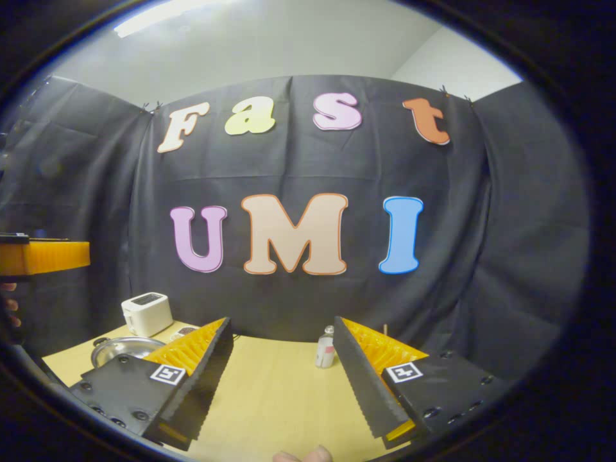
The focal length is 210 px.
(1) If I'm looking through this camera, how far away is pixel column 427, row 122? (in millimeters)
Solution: 681
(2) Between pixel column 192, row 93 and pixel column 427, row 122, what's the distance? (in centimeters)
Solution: 117
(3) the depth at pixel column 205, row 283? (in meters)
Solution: 0.73
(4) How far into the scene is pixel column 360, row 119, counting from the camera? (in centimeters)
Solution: 71
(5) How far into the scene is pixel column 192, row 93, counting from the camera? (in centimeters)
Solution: 73
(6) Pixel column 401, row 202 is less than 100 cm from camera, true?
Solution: Yes
